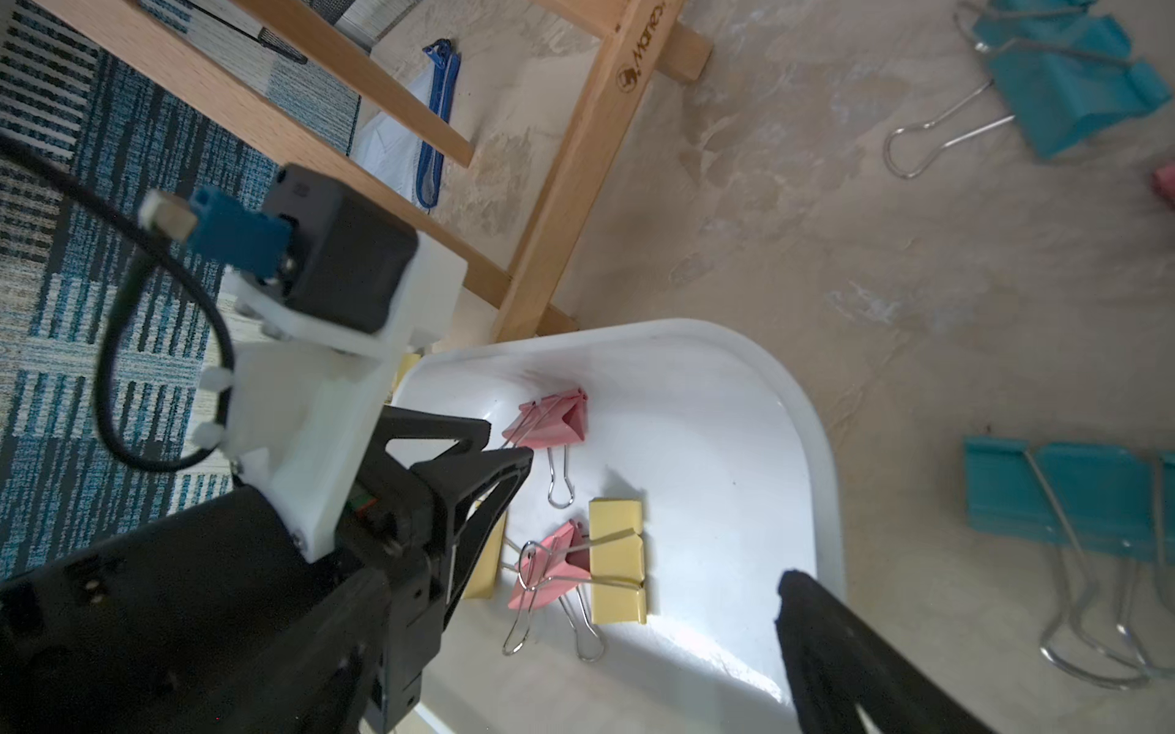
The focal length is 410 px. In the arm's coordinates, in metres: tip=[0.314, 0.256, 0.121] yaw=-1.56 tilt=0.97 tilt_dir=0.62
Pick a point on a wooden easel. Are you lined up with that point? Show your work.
Wooden easel: pixel (646, 41)
Where the gripper would land, going straight down: (746, 551)
Error right in the image ~ -0.002 m
Error up in the image ~ 0.202 m
Image right, in the arm's axes = (cos(yaw), sin(yaw)) = (cos(-1.56), sin(-1.56)) = (0.011, -1.000)
Image up, in the arm's axes = (-sin(yaw), cos(yaw)) = (1.000, 0.011)
Move = error right * image right + error up * image up = -0.002 * (0.011, -1.000) + 0.202 * (1.000, 0.011) = (0.202, 0.004) m
Target = tip + move = (0.314, 0.256) + (0.202, 0.004) = (0.516, 0.260) m
Distance to move = sqrt(0.202**2 + 0.004**2) = 0.202 m
Lined up (within 0.02 m)? 0.202 >= 0.02, so no
